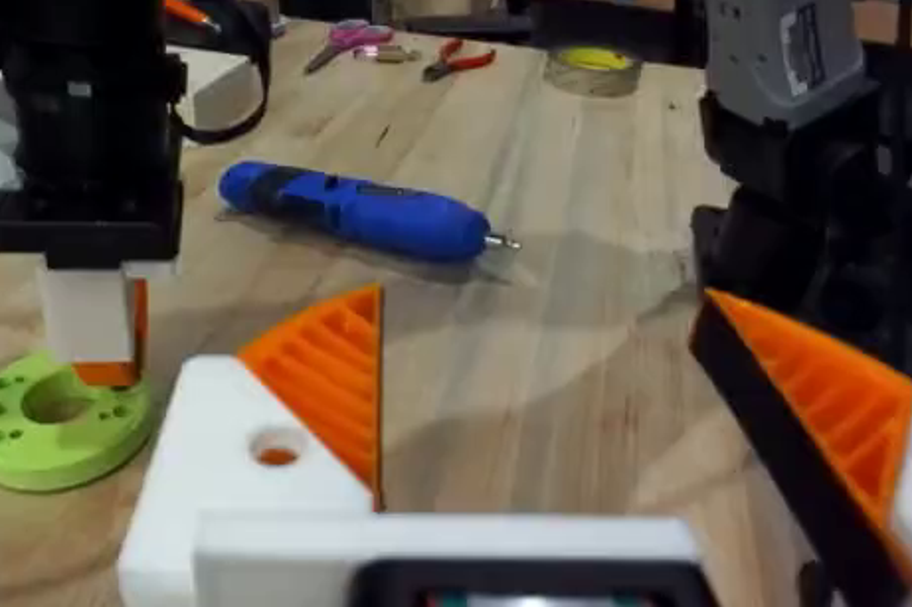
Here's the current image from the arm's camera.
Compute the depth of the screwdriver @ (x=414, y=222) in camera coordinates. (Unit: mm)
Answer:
roughly 486mm
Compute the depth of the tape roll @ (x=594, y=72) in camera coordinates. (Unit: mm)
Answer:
roughly 792mm
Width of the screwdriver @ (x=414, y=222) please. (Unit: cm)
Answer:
roughly 4.3cm
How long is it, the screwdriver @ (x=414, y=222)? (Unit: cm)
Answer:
roughly 22.5cm
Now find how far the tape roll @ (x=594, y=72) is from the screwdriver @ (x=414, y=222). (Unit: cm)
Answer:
roughly 41.7cm
